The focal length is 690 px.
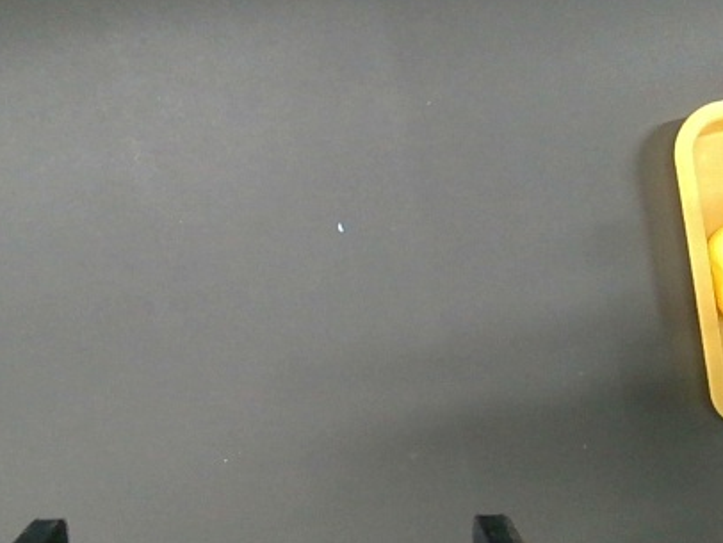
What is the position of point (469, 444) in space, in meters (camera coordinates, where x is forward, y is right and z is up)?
(0.571, 0.088, -0.143)

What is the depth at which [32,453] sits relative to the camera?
1.798ft

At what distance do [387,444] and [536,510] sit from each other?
0.138m

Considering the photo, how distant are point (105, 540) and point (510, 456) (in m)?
0.346

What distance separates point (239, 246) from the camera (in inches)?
21.62

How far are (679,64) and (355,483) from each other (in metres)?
0.423

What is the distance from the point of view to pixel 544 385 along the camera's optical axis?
1.881ft

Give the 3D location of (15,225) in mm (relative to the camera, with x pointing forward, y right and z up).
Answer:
(534, -277, 37)

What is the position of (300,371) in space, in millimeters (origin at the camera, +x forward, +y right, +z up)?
(560, -51, -82)

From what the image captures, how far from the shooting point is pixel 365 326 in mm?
561

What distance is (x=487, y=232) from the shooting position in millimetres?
563

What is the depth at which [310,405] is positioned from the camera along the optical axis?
56.2cm

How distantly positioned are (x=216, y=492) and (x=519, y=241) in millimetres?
323

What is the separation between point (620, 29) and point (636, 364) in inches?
10.51

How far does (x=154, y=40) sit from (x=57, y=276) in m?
0.202

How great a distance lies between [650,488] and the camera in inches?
22.98

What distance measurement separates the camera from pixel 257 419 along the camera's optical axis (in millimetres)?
559

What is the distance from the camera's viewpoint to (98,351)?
0.546 m
